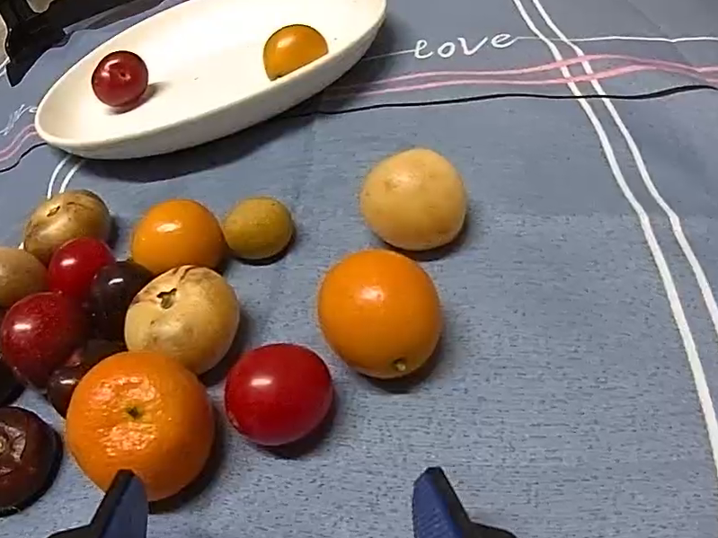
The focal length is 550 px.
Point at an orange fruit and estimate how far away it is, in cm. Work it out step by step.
Location: (381, 323)
Endpoints: (379, 250), (379, 377)
Size in the image = 377 − 250 = 127 px
True size ≈ 3.7 cm
Depth = focal length × true size / size in the image = 550 × 3.7 / 127 = 16.0 cm
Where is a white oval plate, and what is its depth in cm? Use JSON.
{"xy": [201, 51], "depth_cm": 39.4}
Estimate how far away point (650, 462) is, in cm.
12.5
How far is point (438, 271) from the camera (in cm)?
19.3
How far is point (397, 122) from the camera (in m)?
0.258
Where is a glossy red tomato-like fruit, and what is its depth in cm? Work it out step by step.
Location: (277, 388)
Endpoints: (224, 395), (333, 395)
Size in the image = 333 − 224 = 109 px
True size ≈ 3.1 cm
Depth = focal length × true size / size in the image = 550 × 3.1 / 109 = 15.6 cm
